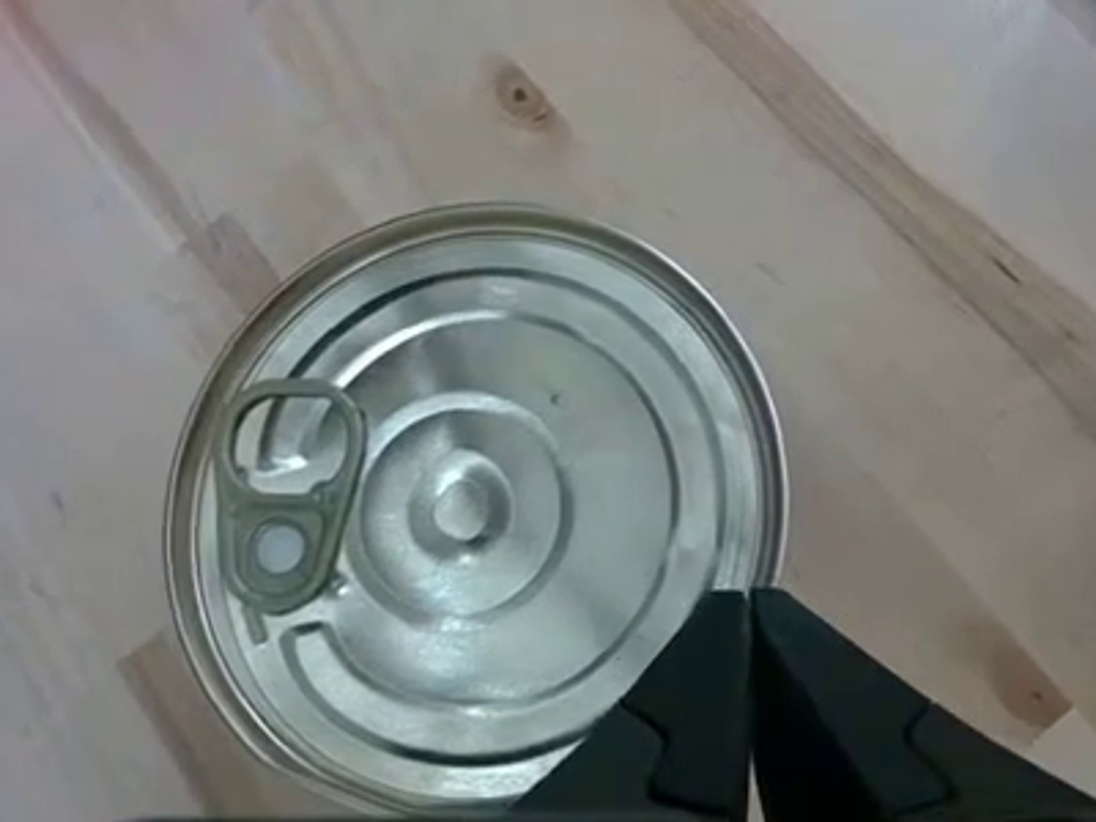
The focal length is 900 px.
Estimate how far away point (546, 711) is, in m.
0.125
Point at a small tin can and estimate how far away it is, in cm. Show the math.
Position in the image: (478, 475)
Opposite edges: (213, 702), (697, 285)
Apparent size = √((697 − 213)² + (702 − 285)²) = 639 px
Real size ≈ 8.9 cm
Distance from the camera = focal length × real size / apparent size = 900 × 8.9 / 639 = 12.5 cm
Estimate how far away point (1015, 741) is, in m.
0.148
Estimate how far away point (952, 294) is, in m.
0.164
